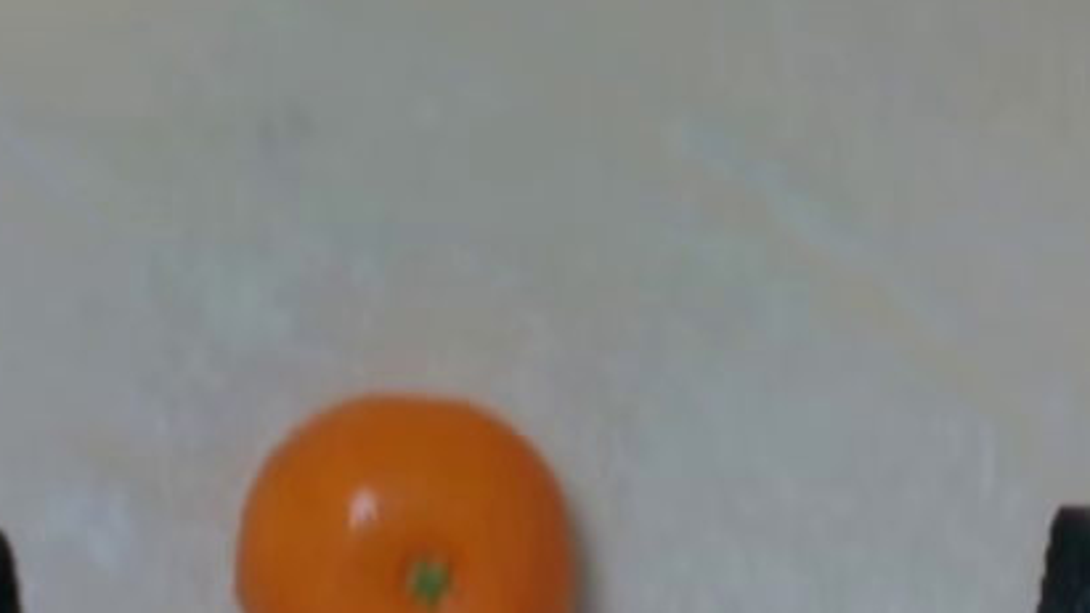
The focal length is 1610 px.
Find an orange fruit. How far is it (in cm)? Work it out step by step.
Position in the image: (407, 555)
Opposite edges: (237, 566), (574, 566)
Size in the image = 574 - 237 = 337 px
Physical size ~ 7.2 cm
Distance = focal length * physical size / size in the image = 1610 * 7.2 / 337 = 34.4 cm
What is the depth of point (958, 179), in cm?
41.1
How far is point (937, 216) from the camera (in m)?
0.410
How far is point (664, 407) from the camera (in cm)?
39.8
